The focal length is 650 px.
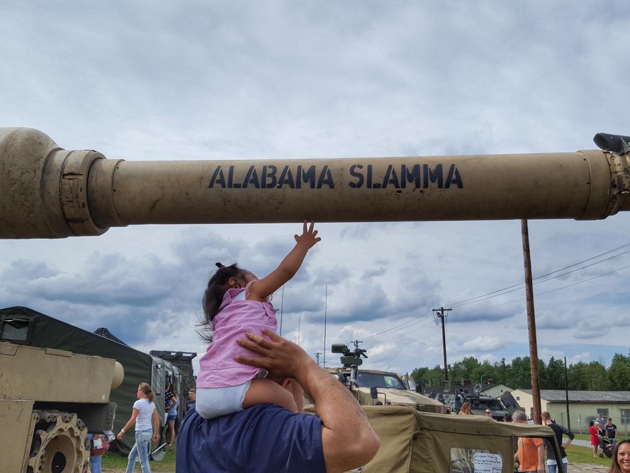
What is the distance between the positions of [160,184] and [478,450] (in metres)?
4.48

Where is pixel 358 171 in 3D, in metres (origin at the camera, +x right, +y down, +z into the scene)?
(0.17, -0.25, 2.46)

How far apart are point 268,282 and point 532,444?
8833mm

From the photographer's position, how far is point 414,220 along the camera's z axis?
252cm

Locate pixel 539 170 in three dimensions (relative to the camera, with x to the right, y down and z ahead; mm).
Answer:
(835, -246, 2405)

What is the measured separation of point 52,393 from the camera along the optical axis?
8285 mm

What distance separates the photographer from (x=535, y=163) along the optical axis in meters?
2.42

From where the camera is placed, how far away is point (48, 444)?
28.3 feet

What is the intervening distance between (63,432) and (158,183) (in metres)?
7.28

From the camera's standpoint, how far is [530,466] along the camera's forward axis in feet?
31.0

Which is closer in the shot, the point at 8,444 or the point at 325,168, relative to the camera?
the point at 325,168

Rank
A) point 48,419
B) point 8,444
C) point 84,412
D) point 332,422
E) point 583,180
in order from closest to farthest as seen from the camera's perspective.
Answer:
point 332,422 < point 583,180 < point 8,444 < point 48,419 < point 84,412

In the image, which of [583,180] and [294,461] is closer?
[294,461]

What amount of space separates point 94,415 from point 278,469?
902 cm

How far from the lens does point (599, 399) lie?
6066cm

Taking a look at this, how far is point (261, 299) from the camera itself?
208 centimetres

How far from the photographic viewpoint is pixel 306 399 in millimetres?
9587

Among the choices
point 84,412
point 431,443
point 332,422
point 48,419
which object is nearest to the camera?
point 332,422

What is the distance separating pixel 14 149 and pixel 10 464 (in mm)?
5393

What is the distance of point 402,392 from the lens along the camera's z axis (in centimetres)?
1410

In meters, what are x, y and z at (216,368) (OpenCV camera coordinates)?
(-0.28, 0.38, 1.88)

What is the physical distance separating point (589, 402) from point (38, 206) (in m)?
64.7
